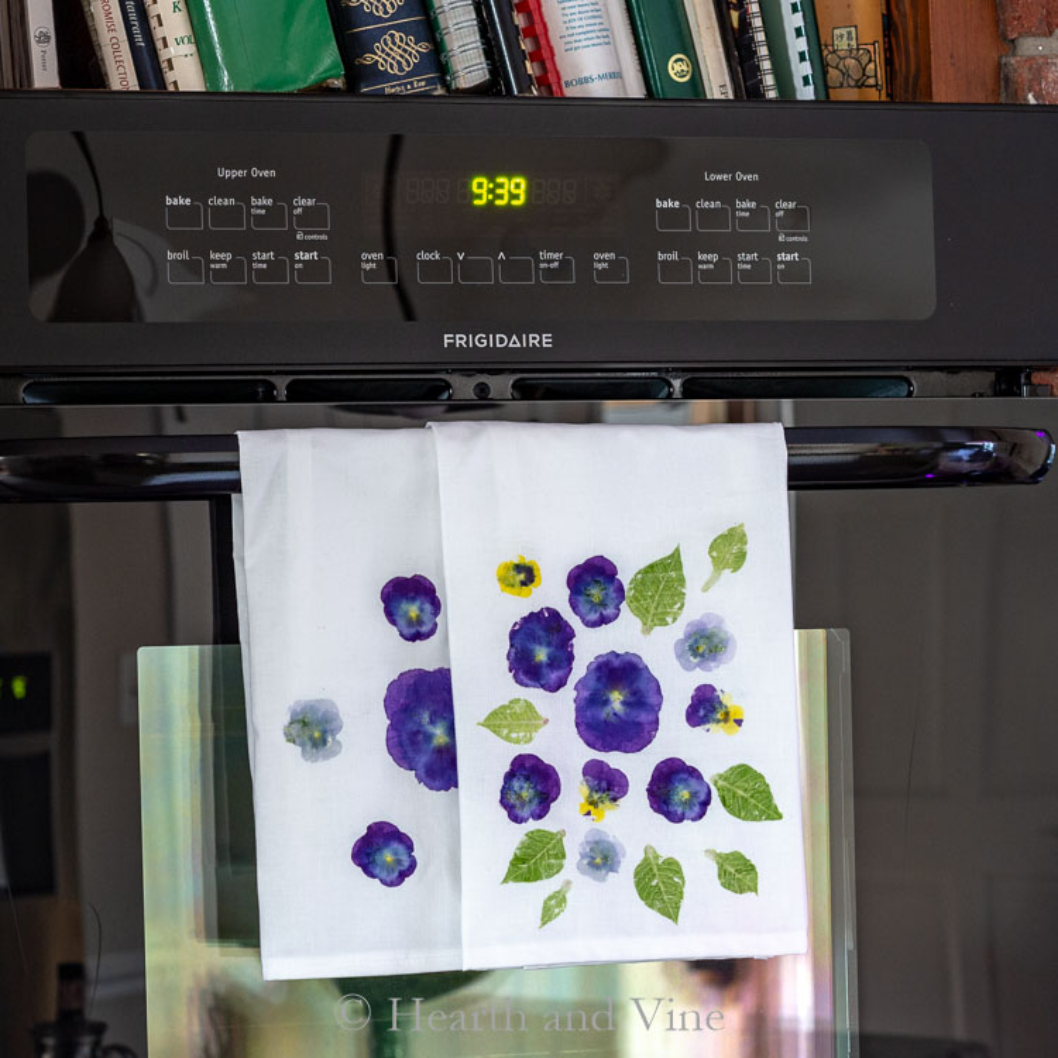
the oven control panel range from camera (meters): 1.26
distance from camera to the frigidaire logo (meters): 1.26
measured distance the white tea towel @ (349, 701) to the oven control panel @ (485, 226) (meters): 0.33
